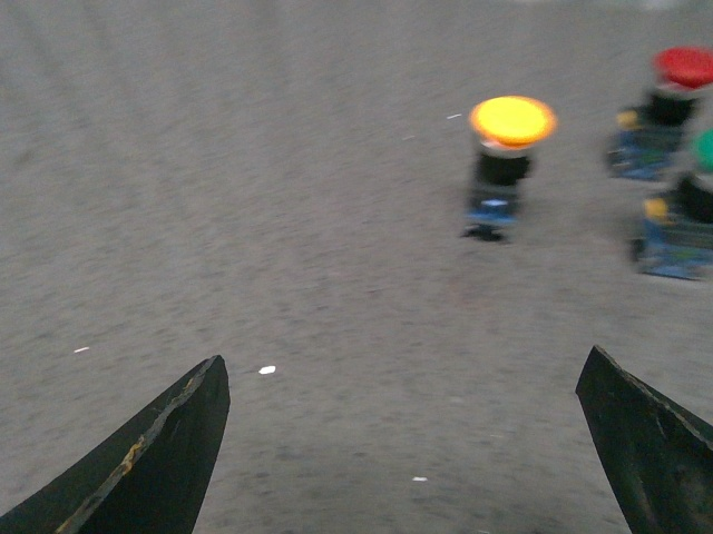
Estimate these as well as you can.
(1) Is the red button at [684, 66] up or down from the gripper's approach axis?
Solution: It's up in the gripper's frame.
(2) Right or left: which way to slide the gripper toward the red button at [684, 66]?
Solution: It's right for the red button at [684, 66].
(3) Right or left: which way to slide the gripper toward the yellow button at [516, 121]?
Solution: It's right for the yellow button at [516, 121].
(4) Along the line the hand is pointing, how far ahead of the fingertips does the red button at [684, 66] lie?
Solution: The red button at [684, 66] is 22.1 centimetres ahead.
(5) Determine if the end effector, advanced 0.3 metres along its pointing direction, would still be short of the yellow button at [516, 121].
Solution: no
